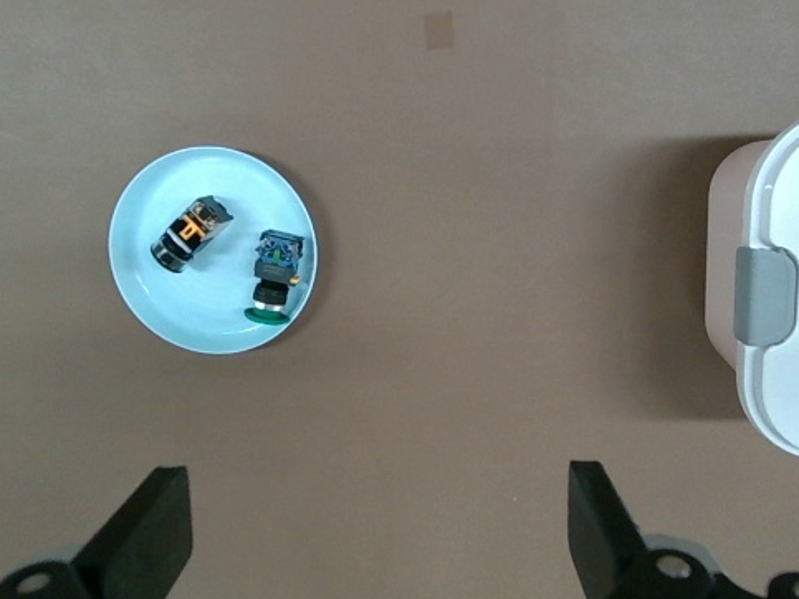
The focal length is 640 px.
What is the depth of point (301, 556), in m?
0.622
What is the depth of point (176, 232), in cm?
53.7
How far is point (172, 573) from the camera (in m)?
0.141
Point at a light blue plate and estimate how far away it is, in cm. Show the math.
Location: (192, 308)
Endpoints: (110, 250), (316, 250)
Apparent size = 316 - 110 = 206 px
True size ≈ 18.4 cm
Distance from the camera = focal length * true size / apparent size = 640 * 18.4 / 206 = 57.2 cm
